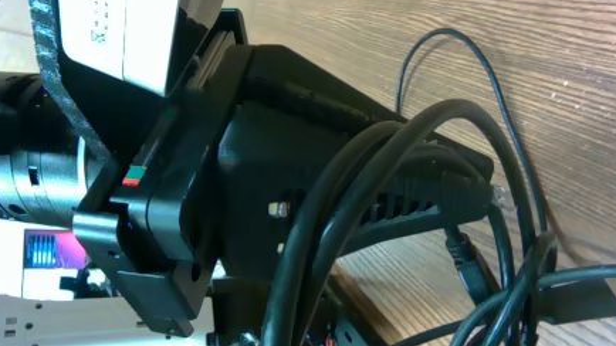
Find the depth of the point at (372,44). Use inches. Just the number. 21.3
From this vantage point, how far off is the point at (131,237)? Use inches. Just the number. 4.4
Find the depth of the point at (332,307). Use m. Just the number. 0.506
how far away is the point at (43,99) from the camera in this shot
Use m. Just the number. 0.146
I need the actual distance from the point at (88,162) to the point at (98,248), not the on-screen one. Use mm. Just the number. 39
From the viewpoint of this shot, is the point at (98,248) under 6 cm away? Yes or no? No
